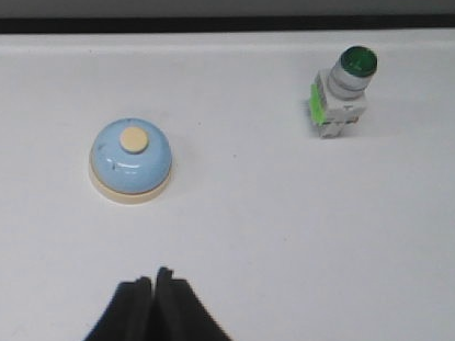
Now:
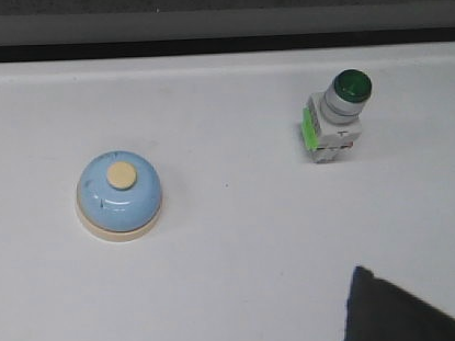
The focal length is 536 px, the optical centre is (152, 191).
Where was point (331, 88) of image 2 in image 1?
[338, 63]
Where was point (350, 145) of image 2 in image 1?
[355, 120]
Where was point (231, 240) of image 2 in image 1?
[237, 208]
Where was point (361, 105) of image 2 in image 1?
[367, 80]
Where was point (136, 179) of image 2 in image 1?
[148, 143]
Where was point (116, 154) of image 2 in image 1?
[129, 120]
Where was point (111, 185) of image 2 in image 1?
[123, 149]
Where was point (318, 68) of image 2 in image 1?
[327, 49]
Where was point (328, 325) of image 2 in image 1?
[327, 289]
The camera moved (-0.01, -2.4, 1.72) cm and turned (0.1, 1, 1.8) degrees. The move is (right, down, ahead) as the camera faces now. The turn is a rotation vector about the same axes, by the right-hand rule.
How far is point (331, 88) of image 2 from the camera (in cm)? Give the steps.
Same point in image 1: (338, 63)
Lens distortion: small
Without the rotation = (338, 63) rotated by (-0.1, -1, -1.8) degrees = (323, 59)
Parallax in y = 59 - 88 = -29 px
Pixels from centre = 59 - 191 = -132 px
Depth = (focal length * move down - pixels from centre * move ahead) / parallax = (536 * (-2.4) - (-132) * 1.72) / (-29) = (-1286.4 - (-227.04)) / (-29) = -1059.36 / (-29) = 36.5 cm
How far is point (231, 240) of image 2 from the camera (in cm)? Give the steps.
Same point in image 1: (237, 208)
Lens distortion: small
Without the rotation = (237, 208) rotated by (-0.1, -1, -1.8) degrees = (228, 206)
Parallax in y = 206 - 240 = -34 px
Pixels from centre = 206 - 191 = 15 px
Depth = (focal length * move down - pixels from centre * move ahead) / parallax = (536 * (-2.4) - 15 * 1.72) / (-34) = (-1286.4 - 25.8) / (-34) = -1312.2 / (-34) = 38.6 cm
